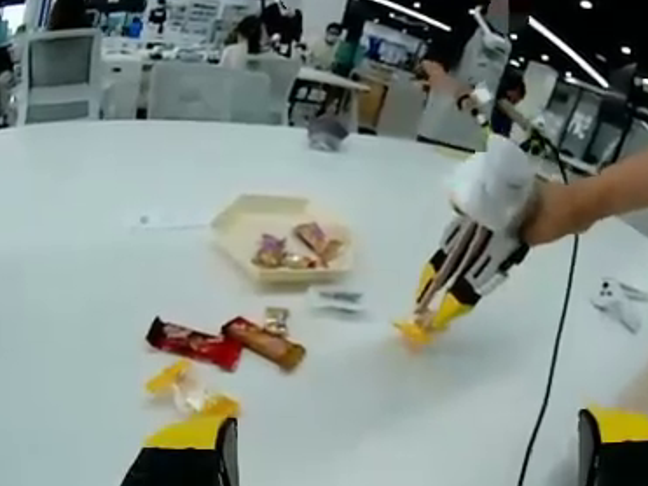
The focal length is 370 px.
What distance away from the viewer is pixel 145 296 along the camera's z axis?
1.281 feet

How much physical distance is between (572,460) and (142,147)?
95.1 centimetres

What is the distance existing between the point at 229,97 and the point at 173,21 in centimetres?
537.3

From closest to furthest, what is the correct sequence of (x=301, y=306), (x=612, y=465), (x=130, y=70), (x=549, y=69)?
(x=612, y=465)
(x=301, y=306)
(x=130, y=70)
(x=549, y=69)

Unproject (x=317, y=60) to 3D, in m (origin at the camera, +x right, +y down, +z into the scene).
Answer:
(-0.151, -1.987, 3.734)

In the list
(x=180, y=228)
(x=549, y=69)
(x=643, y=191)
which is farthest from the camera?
(x=549, y=69)

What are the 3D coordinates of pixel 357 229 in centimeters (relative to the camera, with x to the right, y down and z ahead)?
(5.7, -2.3, 64.2)

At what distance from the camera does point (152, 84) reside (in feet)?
3.194

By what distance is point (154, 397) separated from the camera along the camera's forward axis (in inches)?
11.22

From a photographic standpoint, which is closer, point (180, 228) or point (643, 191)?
point (643, 191)

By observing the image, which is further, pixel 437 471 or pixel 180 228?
pixel 180 228

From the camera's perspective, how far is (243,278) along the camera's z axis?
0.460 meters

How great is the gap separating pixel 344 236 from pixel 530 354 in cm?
32.5

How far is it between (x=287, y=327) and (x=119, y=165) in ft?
1.728

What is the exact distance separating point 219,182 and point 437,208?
1.602ft

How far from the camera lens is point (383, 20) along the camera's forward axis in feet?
16.808

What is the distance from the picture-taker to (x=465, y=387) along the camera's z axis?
36.5cm

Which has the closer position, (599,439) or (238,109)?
(599,439)

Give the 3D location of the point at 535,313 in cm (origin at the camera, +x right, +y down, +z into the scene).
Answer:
(33.7, 11.7, 52.2)

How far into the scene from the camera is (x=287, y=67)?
2.301 metres

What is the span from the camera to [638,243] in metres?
1.098

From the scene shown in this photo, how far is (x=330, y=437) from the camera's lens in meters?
0.290

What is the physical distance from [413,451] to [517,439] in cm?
12.1
